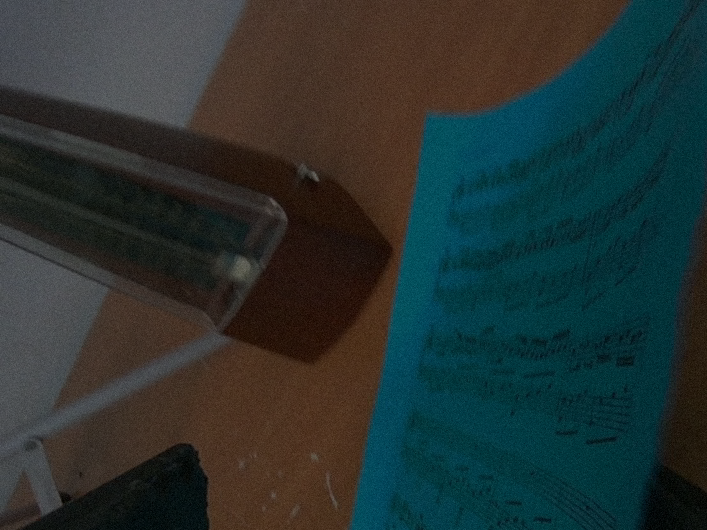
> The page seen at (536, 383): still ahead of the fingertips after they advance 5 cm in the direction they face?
yep
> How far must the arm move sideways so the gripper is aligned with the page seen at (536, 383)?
4.4 cm to the right.
